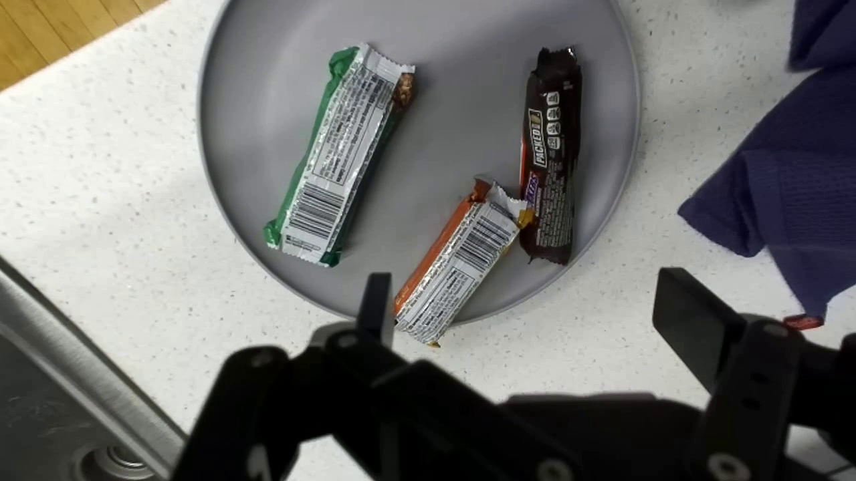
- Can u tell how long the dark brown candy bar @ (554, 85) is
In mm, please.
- Approximately 128 millimetres
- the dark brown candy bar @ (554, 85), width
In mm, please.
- Approximately 36 millimetres
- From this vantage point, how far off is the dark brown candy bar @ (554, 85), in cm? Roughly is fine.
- Approximately 28 centimetres
